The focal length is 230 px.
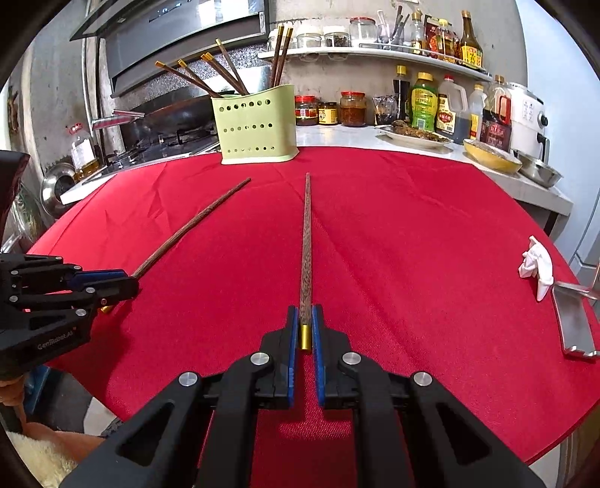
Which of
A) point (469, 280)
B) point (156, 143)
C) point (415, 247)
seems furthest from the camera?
point (156, 143)

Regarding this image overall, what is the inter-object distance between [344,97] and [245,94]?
49.5cm

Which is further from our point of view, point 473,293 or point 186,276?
point 186,276

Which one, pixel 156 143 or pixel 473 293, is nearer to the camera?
pixel 473 293

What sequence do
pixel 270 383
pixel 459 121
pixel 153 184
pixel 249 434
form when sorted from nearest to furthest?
pixel 249 434
pixel 270 383
pixel 153 184
pixel 459 121

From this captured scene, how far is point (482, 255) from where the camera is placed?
16.6 cm

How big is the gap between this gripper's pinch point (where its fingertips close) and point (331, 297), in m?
0.03

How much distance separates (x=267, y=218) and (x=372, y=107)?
75.6cm

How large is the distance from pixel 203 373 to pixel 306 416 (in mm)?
60

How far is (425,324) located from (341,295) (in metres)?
0.06

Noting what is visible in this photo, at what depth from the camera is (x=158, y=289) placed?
0.514ft

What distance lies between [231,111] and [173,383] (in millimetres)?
400

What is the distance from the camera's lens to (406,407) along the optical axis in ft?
0.20

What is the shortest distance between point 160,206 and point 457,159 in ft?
2.01

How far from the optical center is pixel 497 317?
0.12m

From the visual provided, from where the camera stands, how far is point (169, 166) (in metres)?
0.45

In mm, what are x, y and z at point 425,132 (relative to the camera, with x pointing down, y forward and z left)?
(-328, 485, -325)

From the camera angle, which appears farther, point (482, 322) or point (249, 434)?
point (482, 322)

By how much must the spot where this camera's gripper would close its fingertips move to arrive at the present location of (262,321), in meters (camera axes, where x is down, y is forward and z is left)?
(0.003, 0.005, 0.026)

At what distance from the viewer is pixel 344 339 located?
0.315 feet

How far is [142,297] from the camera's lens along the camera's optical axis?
151 mm

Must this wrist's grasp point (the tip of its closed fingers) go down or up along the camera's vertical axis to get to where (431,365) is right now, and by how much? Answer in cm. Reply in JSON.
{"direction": "down", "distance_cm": 2.3}

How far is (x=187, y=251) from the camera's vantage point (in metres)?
0.19

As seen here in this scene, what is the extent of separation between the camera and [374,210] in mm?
228

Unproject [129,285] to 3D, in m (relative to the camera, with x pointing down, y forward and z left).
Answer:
(0.022, 0.143, 0.136)

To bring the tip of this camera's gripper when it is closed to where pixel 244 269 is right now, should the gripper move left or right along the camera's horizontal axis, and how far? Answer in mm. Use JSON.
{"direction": "left", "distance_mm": 45}

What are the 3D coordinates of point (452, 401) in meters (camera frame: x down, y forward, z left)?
(0.047, 0.052, -0.048)
